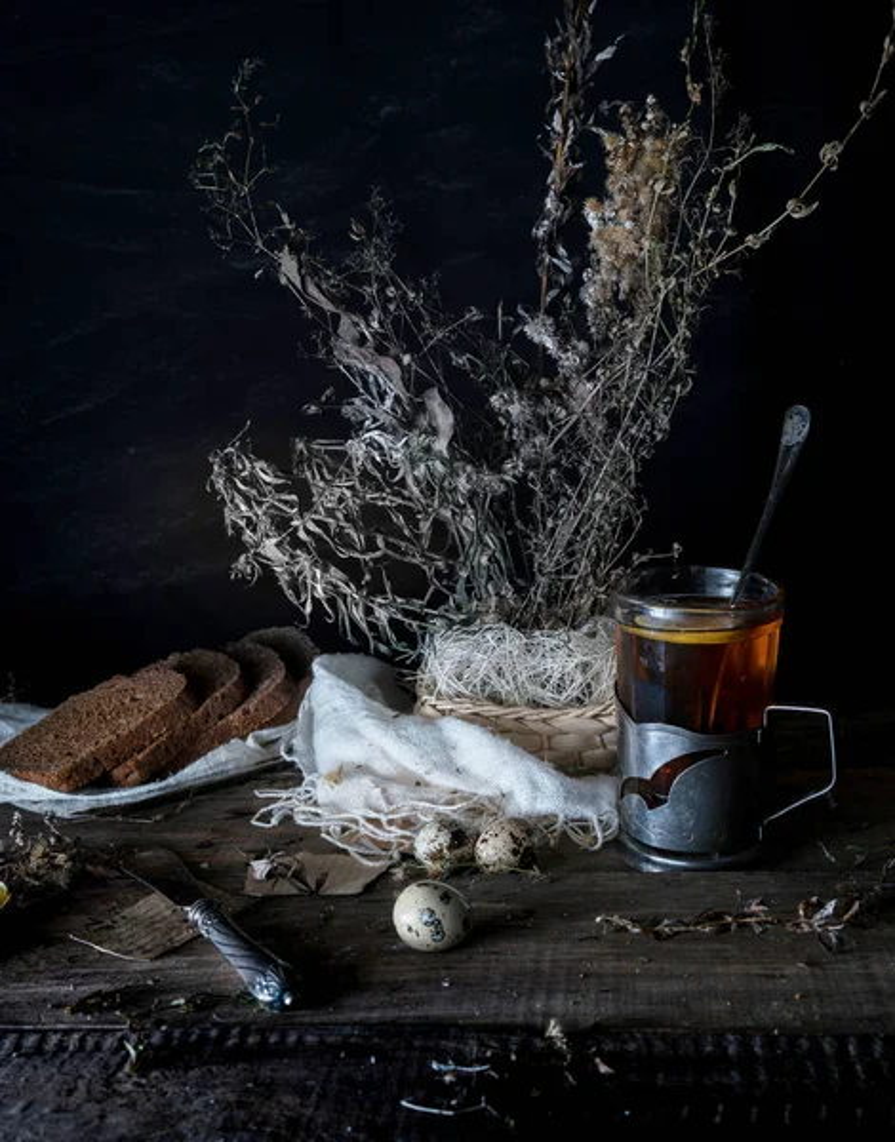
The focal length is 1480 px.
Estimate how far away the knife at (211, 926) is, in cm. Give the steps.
Edges: (138, 852), (293, 1003)
Actual size parallel to the image plane ≈ 8.8 cm
Apparent size = √((293 - 138)² + (1003 - 852)²) = 216 px
Depth = focal length · actual size / apparent size = 1480 · 8.8 / 216 = 60.3 cm
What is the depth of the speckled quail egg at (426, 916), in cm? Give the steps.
Edges: (392, 916), (470, 916)
Actual size parallel to the image plane ≈ 3.2 cm
Apparent size = 470 - 392 = 78 px
Depth = focal length · actual size / apparent size = 1480 · 3.2 / 78 = 60.7 cm
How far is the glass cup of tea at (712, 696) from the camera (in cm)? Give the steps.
Edges: (714, 566), (714, 867)
Actual size parallel to the image plane ≈ 13.3 cm
Apparent size = 867 - 566 = 301 px
Depth = focal length · actual size / apparent size = 1480 · 13.3 / 301 = 65.4 cm
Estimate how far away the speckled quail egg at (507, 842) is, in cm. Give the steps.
Edges: (473, 847), (533, 847)
Actual size parallel to the image plane ≈ 2.7 cm
Apparent size = 533 - 473 = 60 px
Depth = focal length · actual size / apparent size = 1480 · 2.7 / 60 = 66.6 cm
